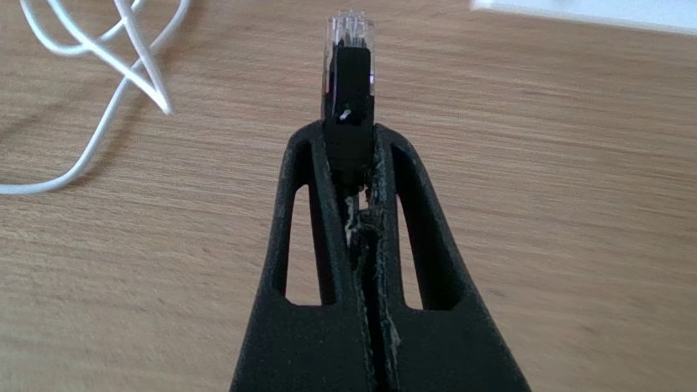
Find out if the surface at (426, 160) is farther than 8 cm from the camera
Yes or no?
Yes
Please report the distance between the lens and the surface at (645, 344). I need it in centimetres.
About 17.9 cm from the camera.
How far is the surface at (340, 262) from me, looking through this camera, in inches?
Estimated at 3.7 in.
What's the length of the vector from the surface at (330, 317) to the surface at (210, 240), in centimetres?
Around 10.2 cm.
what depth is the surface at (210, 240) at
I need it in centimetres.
Around 17.7 cm.
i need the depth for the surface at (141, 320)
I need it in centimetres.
Somewhere near 17.0 cm.
